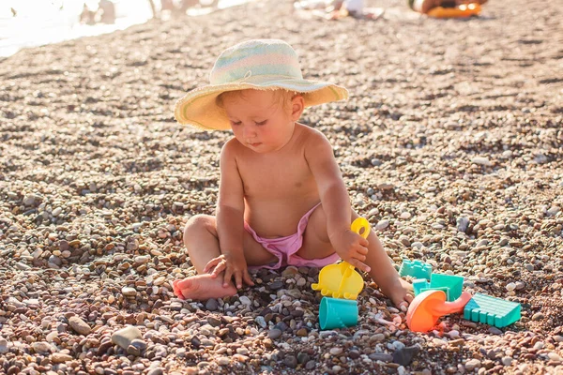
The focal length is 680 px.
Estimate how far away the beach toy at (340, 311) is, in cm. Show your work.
Endpoints: (318, 313), (358, 313)
Real span: about 15.0 cm
Span in pixels = 358 - 318 = 40 px
Depth = focal length * real span / span in pixels = 680 * 15.0 / 40 = 255.0 cm
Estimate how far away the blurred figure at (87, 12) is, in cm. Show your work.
Endpoints: (85, 3), (85, 24)
Real span: about 39.6 cm
Span in pixels = 24 - 3 = 21 px
Depth = focal length * real span / span in pixels = 680 * 39.6 / 21 = 1282.3 cm
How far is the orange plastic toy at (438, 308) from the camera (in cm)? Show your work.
Endpoints: (410, 330), (469, 292)
Real span: about 26.5 cm
Span in pixels = sqrt((469 - 410)^2 + (330 - 292)^2) = 70 px
Depth = focal length * real span / span in pixels = 680 * 26.5 / 70 = 257.4 cm
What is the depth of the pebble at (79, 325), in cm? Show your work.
Endpoints: (69, 317), (89, 334)
Real span: about 9.6 cm
Span in pixels = sqrt((89 - 69)^2 + (334 - 317)^2) = 26 px
Depth = focal length * real span / span in pixels = 680 * 9.6 / 26 = 251.1 cm
